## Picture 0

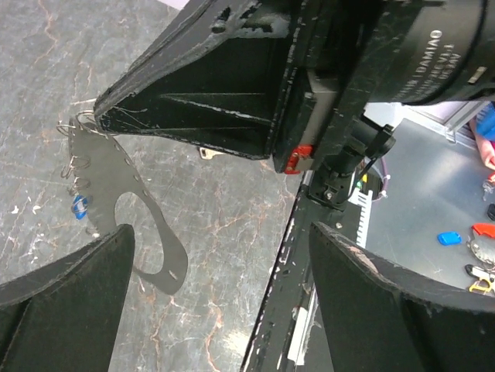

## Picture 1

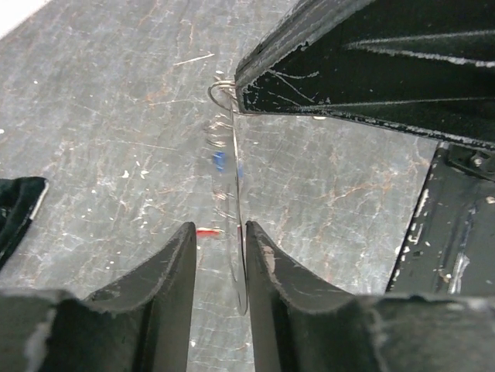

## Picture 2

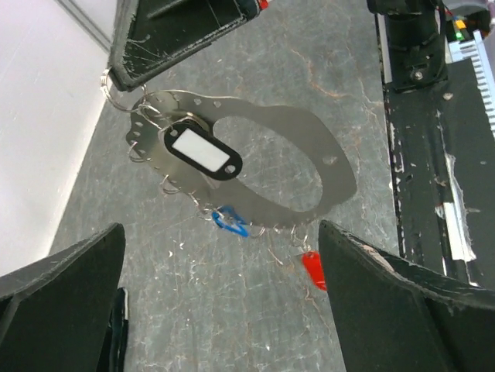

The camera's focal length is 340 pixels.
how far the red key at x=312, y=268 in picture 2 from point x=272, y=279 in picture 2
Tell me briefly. Looks like 5.8 centimetres.
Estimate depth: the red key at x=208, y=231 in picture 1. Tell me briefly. Roughly 41.0 centimetres.
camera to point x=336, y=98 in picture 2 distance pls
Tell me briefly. Approximately 56.2 centimetres.
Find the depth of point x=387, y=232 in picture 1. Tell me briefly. Close to 42.7 centimetres.
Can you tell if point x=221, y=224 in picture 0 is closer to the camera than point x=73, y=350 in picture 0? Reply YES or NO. NO
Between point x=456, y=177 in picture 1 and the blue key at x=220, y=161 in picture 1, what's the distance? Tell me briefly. approx 32.1 centimetres
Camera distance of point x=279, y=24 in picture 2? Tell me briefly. About 72.5 centimetres.
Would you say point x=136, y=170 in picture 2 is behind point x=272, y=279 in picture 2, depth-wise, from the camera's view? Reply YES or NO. YES
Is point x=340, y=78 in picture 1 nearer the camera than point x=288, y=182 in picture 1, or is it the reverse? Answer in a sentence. Point x=340, y=78 in picture 1 is closest.
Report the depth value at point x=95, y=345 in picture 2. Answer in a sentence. Its depth is about 11.1 centimetres.
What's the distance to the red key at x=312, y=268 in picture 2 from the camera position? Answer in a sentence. That's 44.9 centimetres.
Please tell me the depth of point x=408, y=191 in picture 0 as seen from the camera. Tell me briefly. 66.5 centimetres.
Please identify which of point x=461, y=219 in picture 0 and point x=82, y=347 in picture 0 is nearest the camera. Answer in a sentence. It's point x=82, y=347 in picture 0.
